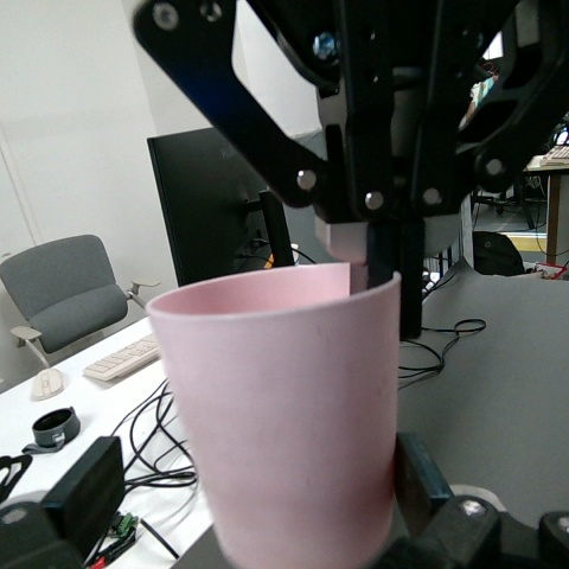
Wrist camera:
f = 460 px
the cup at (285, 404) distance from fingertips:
2.5 in
